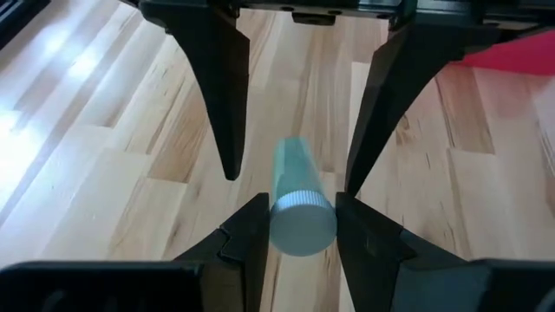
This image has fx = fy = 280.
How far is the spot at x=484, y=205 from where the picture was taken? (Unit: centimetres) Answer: Looks like 23.1 centimetres.
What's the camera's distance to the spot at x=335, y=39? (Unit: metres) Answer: Somewhere near 0.339 metres.
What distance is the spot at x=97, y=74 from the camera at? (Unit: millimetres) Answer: Depth: 313 millimetres.
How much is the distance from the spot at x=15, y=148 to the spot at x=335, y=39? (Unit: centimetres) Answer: 35.3 centimetres
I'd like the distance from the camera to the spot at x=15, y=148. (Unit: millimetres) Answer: It's 262 millimetres away.
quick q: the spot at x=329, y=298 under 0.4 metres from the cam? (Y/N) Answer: Y
